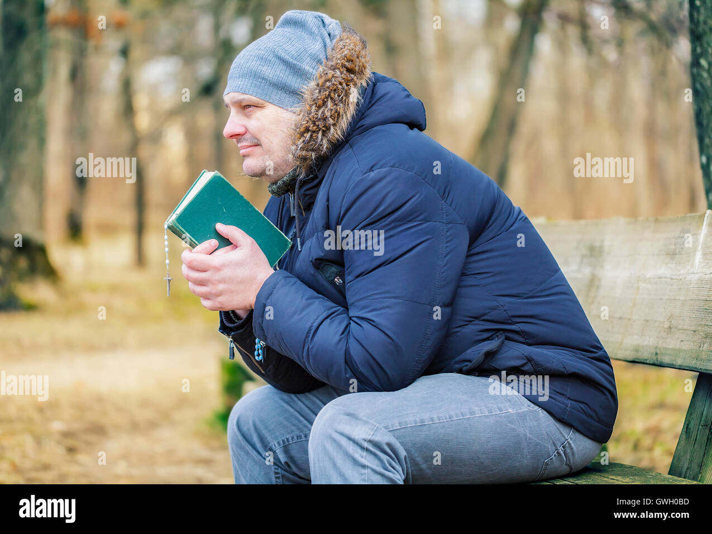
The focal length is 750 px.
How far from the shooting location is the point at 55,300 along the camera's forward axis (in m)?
9.03

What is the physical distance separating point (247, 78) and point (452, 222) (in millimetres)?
746

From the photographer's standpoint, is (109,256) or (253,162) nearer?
(253,162)

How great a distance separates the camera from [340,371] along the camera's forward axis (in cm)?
176

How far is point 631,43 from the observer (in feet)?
25.3

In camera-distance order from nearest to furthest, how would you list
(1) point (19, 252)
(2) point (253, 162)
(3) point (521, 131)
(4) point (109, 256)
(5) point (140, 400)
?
1. (2) point (253, 162)
2. (5) point (140, 400)
3. (1) point (19, 252)
4. (3) point (521, 131)
5. (4) point (109, 256)

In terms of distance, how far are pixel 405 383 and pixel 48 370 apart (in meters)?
5.23

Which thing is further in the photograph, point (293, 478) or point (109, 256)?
point (109, 256)

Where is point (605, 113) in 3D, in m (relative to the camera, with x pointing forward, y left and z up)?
(10.02, -3.31, 2.03)

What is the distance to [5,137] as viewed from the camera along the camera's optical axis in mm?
9590

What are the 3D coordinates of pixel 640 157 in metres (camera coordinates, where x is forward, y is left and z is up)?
(9.35, -3.53, 1.36)

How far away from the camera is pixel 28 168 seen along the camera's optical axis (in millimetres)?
9692

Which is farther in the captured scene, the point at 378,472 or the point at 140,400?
the point at 140,400

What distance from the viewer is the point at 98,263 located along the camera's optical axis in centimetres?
1482

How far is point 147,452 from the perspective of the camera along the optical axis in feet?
14.7

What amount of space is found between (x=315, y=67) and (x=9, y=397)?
416 centimetres

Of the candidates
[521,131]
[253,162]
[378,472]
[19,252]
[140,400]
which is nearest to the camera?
[378,472]

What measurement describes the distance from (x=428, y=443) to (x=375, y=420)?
14cm

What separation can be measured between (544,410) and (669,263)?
0.74 m

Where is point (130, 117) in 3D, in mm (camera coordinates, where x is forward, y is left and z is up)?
(14426, 4309, 2871)

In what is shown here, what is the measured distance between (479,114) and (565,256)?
1198cm

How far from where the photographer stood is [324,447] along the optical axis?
67.7 inches

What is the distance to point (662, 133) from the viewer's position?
8.58 meters
